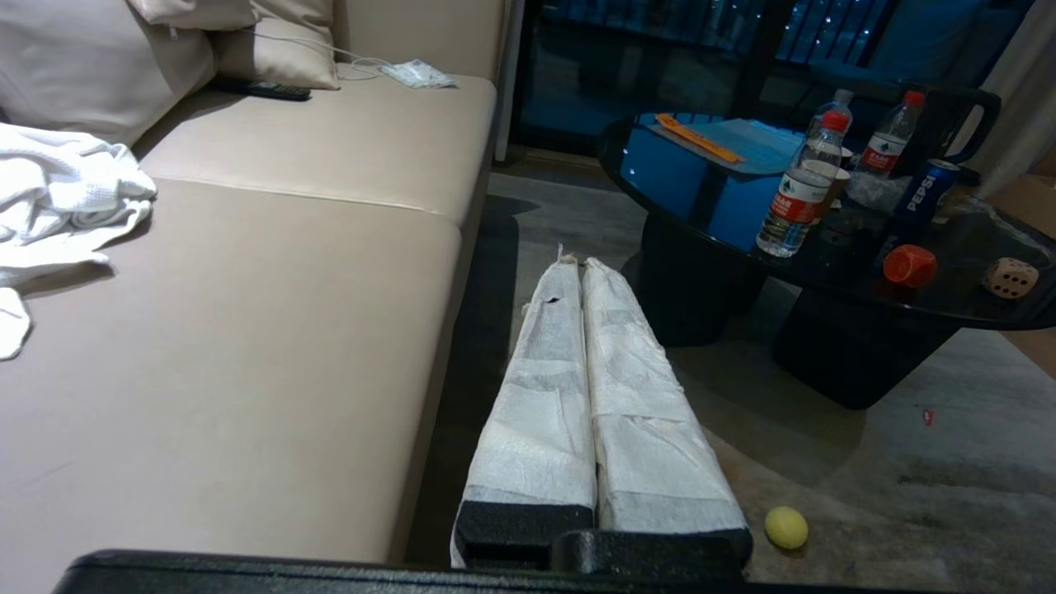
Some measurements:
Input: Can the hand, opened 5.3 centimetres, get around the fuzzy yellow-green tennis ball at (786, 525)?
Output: No.
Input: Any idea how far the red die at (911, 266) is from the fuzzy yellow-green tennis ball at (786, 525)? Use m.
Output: Roughly 0.453 metres.
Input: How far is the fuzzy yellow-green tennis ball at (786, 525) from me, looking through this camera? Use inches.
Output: Roughly 34.9 inches.
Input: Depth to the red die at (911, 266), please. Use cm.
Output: Roughly 77.7 centimetres.
